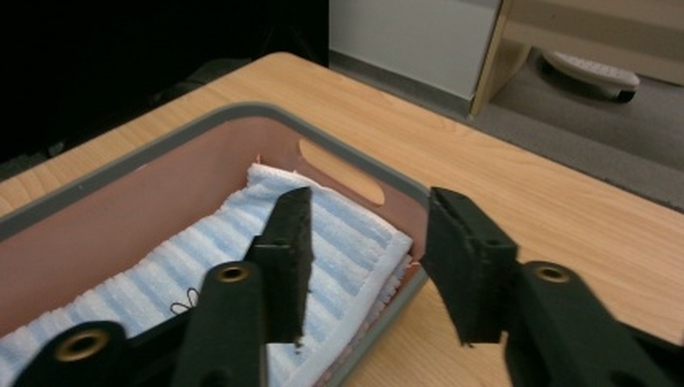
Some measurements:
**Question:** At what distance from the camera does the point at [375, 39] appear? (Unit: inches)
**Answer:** Looking through the camera, the point at [375, 39] is about 57.9 inches away.

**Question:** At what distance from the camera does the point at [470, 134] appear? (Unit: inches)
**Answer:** Looking through the camera, the point at [470, 134] is about 15.1 inches away.

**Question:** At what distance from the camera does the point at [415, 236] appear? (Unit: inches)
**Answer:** Looking through the camera, the point at [415, 236] is about 8.8 inches away.

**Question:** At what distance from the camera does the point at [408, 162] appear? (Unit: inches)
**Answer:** Looking through the camera, the point at [408, 162] is about 14.0 inches away.

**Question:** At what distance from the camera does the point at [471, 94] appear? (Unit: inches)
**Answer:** Looking through the camera, the point at [471, 94] is about 53.6 inches away.

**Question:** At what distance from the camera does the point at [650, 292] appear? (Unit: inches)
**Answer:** Looking through the camera, the point at [650, 292] is about 10.0 inches away.

